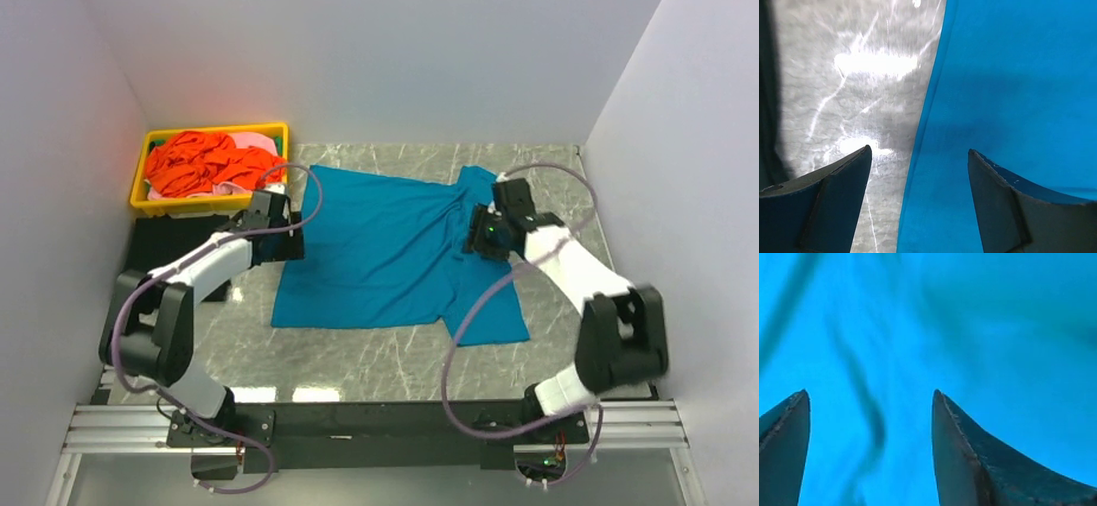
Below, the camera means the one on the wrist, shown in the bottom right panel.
Out of the spot at (x=1078, y=456) and the spot at (x=1095, y=275), closest to the camera is the spot at (x=1095, y=275).
Out of the spot at (x=1087, y=503) and the wrinkled cloth near (x=854, y=254), the one further from the camera is the wrinkled cloth near (x=854, y=254).
The z-distance from the camera to the spot at (x=1086, y=334) is 0.210 meters.
From the viewpoint of this photo, the spot at (x=906, y=324) is 0.225 meters away.
